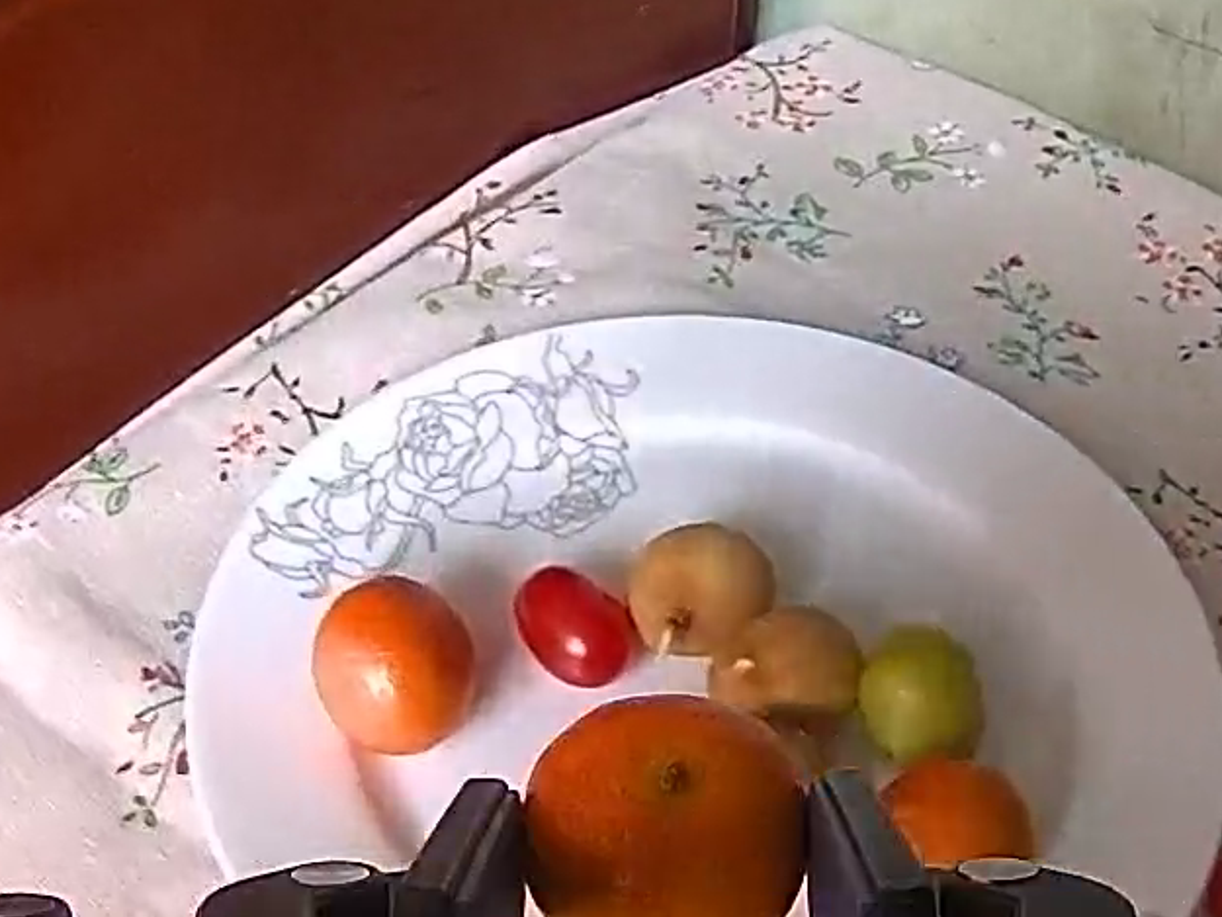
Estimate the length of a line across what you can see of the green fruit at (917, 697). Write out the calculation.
Physical span ≈ 2.3 cm
Endpoints: (857, 697), (984, 697)
Span in pixels = 984 - 857 = 127 px
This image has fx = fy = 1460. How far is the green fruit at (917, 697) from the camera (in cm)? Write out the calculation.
Depth = focal length × physical span / span in pixels = 1460 × 2.3 / 127 = 26.4 cm
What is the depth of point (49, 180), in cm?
29.3
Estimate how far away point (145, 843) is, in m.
0.25
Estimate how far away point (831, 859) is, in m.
0.13
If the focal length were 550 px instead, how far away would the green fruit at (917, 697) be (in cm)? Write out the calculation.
Depth = focal length × physical span / span in pixels = 550 × 2.3 / 127 = 10.0 cm
